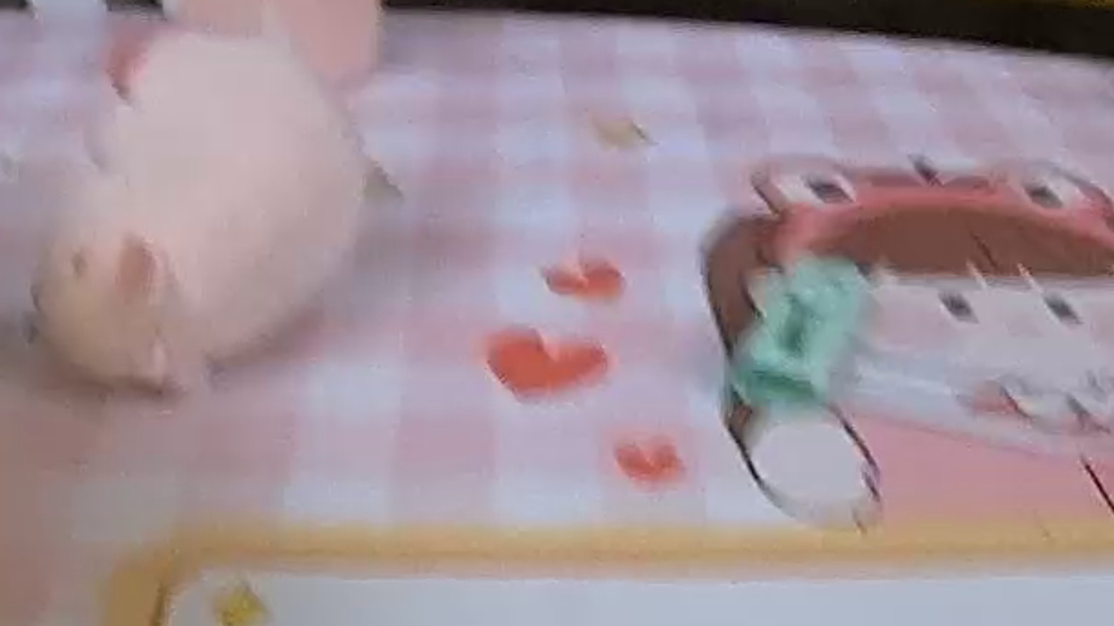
- Which half of the frame is the better place to drop a tool that must not touch the pale pink plush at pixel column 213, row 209, right or left?
- right
- Would turning the camera to the left make the pale pink plush drift toward the edge of the frame?
- no
